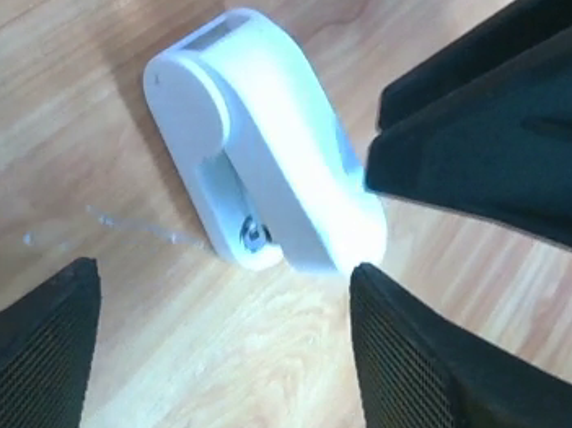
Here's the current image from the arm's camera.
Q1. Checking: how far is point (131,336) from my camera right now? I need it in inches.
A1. 6.7

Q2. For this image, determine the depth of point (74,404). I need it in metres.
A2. 0.123

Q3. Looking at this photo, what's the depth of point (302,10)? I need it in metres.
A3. 0.202

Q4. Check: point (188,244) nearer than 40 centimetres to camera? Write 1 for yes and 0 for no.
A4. 1

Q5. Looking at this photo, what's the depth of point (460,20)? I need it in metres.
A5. 0.263

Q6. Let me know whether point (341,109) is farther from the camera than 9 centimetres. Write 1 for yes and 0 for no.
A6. 1

